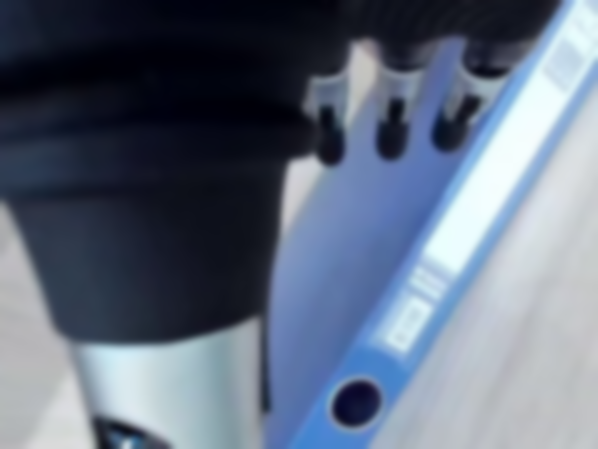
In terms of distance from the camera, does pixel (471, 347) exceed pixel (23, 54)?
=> yep
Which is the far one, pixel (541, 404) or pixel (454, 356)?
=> pixel (454, 356)
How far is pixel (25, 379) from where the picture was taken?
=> approximately 0.351 m
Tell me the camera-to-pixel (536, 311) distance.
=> approximately 0.174 m
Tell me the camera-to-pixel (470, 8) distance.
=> approximately 0.074 m
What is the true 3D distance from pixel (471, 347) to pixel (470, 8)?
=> approximately 0.172 m
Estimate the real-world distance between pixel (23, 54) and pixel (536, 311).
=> approximately 0.197 m
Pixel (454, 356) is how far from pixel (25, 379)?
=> approximately 0.353 m
